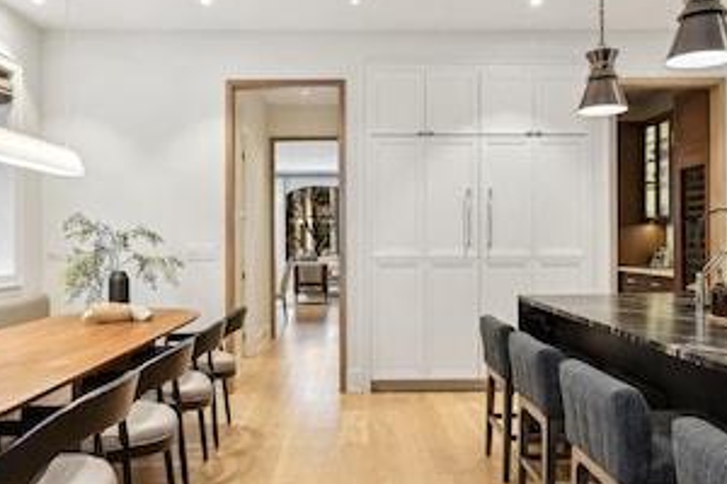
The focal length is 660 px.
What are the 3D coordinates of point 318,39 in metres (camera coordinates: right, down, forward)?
(-0.35, -1.58, 5.18)

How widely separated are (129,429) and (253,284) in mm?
4534

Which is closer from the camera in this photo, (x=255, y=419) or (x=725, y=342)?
(x=725, y=342)

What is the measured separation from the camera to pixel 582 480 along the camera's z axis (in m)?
2.13

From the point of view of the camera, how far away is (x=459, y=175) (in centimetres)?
517

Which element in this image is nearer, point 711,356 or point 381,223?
point 711,356

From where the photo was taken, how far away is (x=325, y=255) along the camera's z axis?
14715 millimetres

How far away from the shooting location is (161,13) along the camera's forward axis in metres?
4.76

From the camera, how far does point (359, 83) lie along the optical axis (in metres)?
5.16

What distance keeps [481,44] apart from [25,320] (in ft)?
12.8

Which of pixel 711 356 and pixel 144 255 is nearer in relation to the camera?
pixel 711 356

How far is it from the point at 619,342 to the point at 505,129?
2.46 metres

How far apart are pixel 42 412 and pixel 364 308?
2.95 metres

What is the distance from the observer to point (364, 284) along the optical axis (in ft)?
17.0

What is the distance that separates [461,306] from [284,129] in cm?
390

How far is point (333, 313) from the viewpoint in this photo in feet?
35.2

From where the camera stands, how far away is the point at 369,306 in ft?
16.9

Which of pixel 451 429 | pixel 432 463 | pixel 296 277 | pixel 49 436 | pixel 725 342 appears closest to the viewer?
pixel 49 436

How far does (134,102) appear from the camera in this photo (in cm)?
515

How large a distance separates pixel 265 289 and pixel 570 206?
154 inches

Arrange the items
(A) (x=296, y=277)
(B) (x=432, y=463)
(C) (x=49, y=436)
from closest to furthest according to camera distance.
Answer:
(C) (x=49, y=436) → (B) (x=432, y=463) → (A) (x=296, y=277)

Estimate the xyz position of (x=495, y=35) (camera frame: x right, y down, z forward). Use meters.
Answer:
(1.04, -1.62, 5.21)

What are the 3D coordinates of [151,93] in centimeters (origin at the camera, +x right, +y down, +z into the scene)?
(-166, -116, 516)
